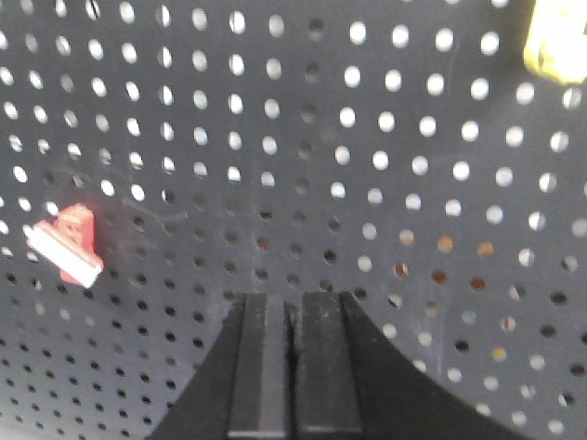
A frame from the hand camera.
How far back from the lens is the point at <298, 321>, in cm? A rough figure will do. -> 10 cm
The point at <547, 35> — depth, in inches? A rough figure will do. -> 6 in
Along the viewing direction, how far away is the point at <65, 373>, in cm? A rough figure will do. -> 29 cm
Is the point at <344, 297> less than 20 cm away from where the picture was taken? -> yes
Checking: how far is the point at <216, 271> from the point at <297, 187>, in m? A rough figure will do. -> 0.06 m
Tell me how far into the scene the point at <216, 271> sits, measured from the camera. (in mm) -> 235 mm
